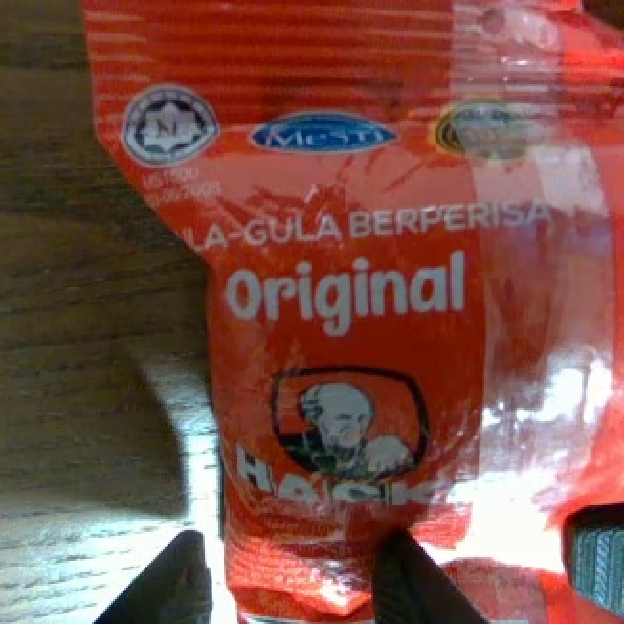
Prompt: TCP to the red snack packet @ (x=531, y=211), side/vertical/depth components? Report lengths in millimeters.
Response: right 28 / up 55 / back 2

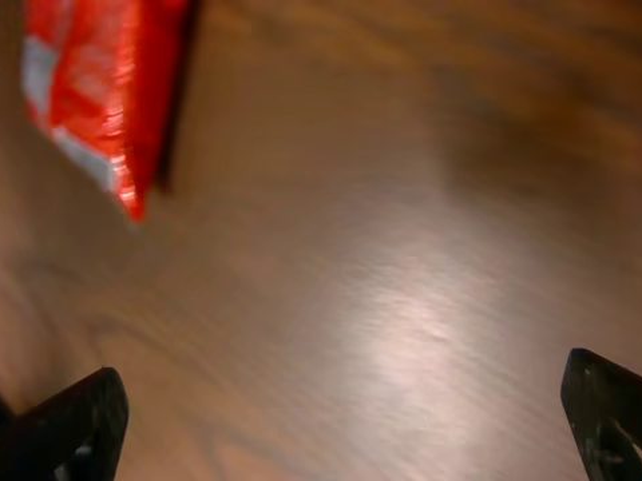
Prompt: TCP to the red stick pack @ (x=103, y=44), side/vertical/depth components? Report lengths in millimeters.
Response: left 103 / up 70 / forward 137

